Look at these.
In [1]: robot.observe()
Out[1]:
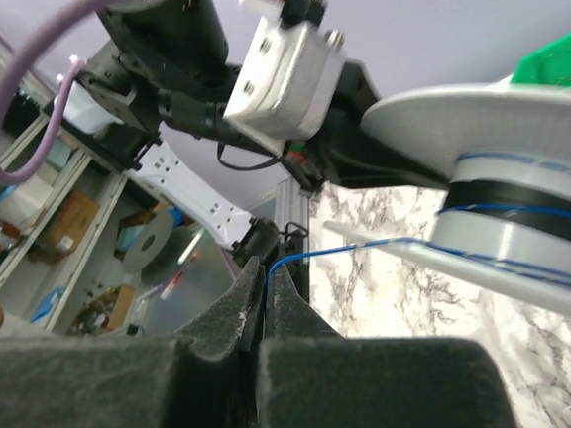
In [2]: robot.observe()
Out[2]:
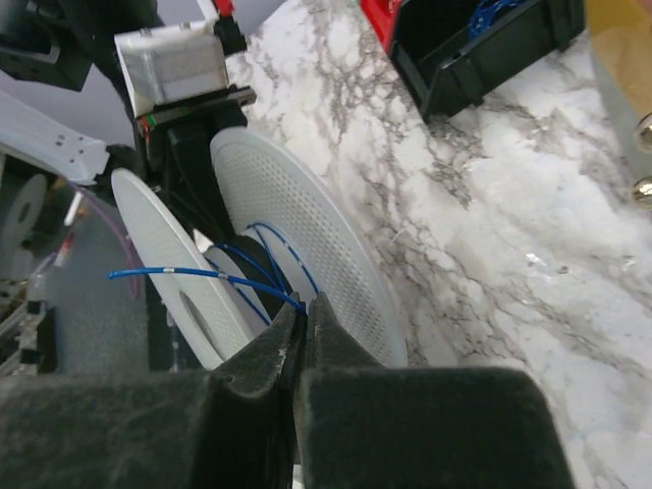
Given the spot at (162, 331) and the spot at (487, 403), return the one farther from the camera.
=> spot at (162, 331)
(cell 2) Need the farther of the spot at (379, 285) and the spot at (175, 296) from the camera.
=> spot at (175, 296)
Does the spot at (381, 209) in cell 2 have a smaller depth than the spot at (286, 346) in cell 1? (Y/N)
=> N
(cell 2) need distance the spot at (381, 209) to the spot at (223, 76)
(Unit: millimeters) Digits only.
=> 276
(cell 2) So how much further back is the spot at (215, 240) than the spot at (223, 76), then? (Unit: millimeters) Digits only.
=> 103
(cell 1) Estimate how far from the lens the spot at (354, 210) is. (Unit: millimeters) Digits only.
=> 726
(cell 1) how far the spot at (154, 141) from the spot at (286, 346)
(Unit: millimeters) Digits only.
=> 556
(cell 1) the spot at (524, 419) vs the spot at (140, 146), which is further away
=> spot at (140, 146)
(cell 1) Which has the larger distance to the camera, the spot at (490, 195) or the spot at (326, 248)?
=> spot at (326, 248)
